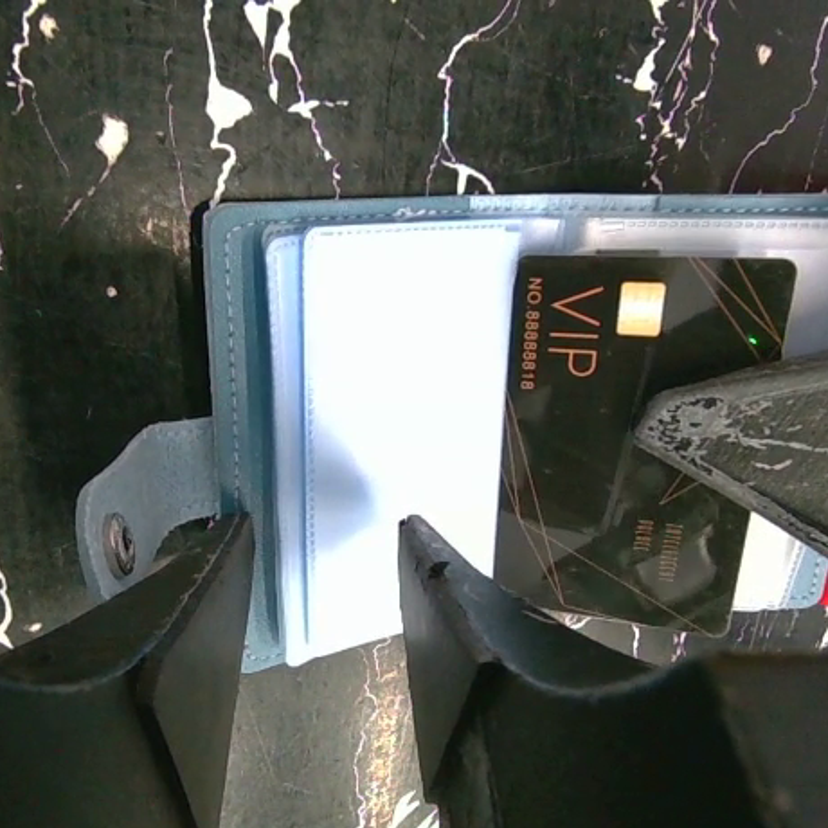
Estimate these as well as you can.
In which lateral direction, left or right, does the black VIP card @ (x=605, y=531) sit relative to the gripper? -> right
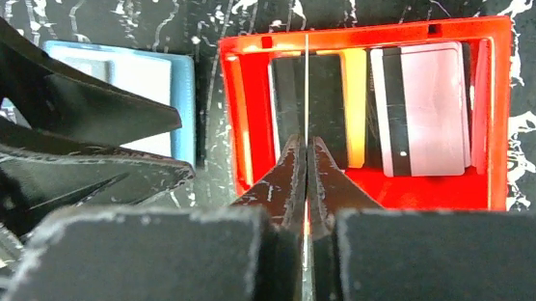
In which lateral direction, left or right, does the glossy red open-topped plastic tray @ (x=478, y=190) sit relative to the gripper? -> right
